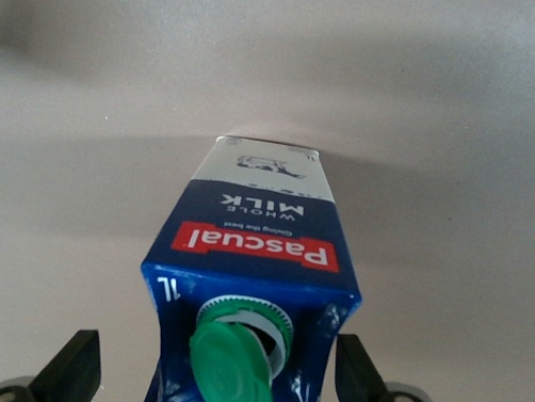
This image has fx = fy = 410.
you're the gripper. is the smooth green plastic cap at pixel (230, 366) less than 4 inches from your fingertips?
1. No 2. Yes
2.

